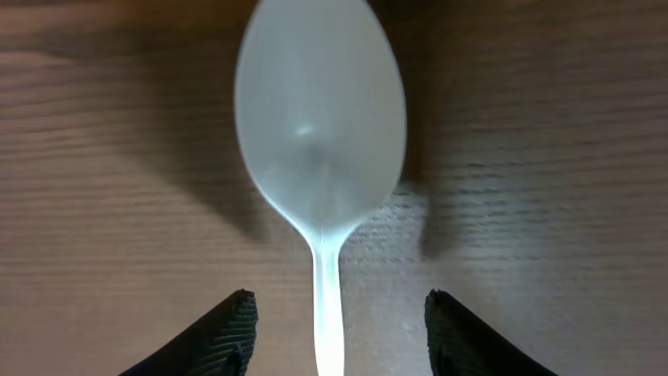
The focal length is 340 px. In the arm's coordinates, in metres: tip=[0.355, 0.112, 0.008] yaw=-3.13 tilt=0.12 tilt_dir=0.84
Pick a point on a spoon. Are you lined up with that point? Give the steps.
Spoon: at (320, 109)
Where the gripper would land: (338, 263)
Gap right in the image ≈ -0.004 m
Gap up in the image ≈ 0.054 m
Image right, in the arm's axes = (cos(yaw), sin(yaw)) = (cos(-3.13), sin(-3.13)) = (-1.000, -0.012)
Image up, in the arm's axes = (-sin(yaw), cos(yaw)) = (0.012, -1.000)
Move = gap right × image right + gap up × image up = -0.004 × (-1.000, -0.012) + 0.054 × (0.012, -1.000) = (0.005, -0.054) m
Target = tip + move = (0.355, 0.112) + (0.005, -0.054) = (0.360, 0.058) m
Length of the move = √(0.005² + (-0.054)²) = 0.054 m
Lined up (within 0.02 m)? 0.054 ≥ 0.02, so no
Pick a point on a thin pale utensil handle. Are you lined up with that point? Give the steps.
Thin pale utensil handle: at (328, 313)
Where the gripper would land: (338, 263)
Gap right in the image ≈ -0.004 m
Gap up in the image ≈ -0.027 m
Image right, in the arm's axes = (cos(yaw), sin(yaw)) = (cos(-3.13), sin(-3.13)) = (-1.000, -0.012)
Image up, in the arm's axes = (-sin(yaw), cos(yaw)) = (0.012, -1.000)
Move = gap right × image right + gap up × image up = -0.004 × (-1.000, -0.012) + (-0.027) × (0.012, -1.000) = (0.004, 0.027) m
Target = tip + move = (0.355, 0.112) + (0.004, 0.027) = (0.359, 0.139) m
Length of the move = √(0.004² + 0.027²) = 0.027 m
Lined up (within 0.02 m)? 0.027 ≥ 0.02, so no
